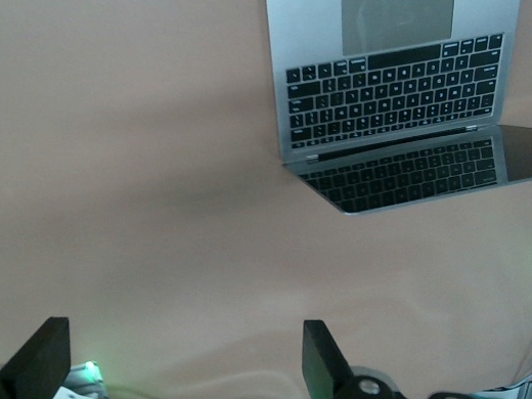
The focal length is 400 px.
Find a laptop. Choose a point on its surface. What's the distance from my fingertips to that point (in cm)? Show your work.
Where the fingertips would meet: pixel (188, 327), depth ≈ 16.4 cm
Laptop: pixel (390, 55), depth ≈ 47.4 cm
Forward = object depth - fingertip depth = 47.4 - 16.4 = 31.0 cm
Right of the fingertips ≈ 22.3 cm
Down from the fingertips ≈ -20.8 cm
Total distance = √(forward² + right² + down²) = √(31.0² + 22.3² + (-20.8)²) = 43.5 cm
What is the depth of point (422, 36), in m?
0.47
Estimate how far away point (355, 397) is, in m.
0.10
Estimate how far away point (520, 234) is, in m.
0.61
